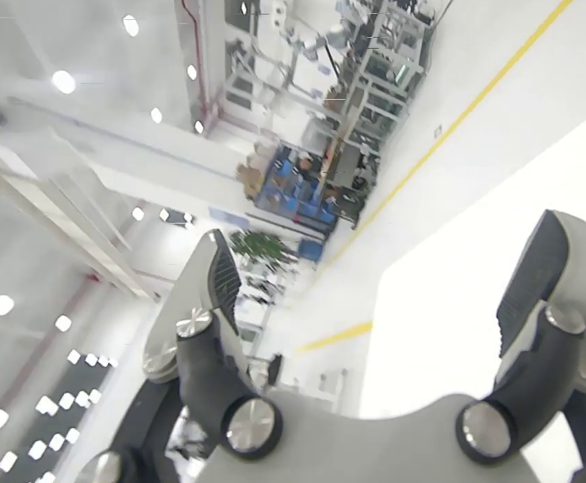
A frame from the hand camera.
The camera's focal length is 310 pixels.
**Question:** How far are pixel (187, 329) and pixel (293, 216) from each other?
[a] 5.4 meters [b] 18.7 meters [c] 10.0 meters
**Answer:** a

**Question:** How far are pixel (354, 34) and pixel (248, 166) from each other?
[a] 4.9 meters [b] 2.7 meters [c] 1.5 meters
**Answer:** b

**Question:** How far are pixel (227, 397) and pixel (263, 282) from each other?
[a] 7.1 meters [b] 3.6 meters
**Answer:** a

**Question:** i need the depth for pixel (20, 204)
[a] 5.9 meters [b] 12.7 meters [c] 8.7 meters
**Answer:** a

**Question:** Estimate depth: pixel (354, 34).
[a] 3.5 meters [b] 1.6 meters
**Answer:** a

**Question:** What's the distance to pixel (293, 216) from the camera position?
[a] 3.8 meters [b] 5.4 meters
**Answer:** b

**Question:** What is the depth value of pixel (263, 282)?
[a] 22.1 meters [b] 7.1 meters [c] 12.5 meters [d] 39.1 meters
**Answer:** b

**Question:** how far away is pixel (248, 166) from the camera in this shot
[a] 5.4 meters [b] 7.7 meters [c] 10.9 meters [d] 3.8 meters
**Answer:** a

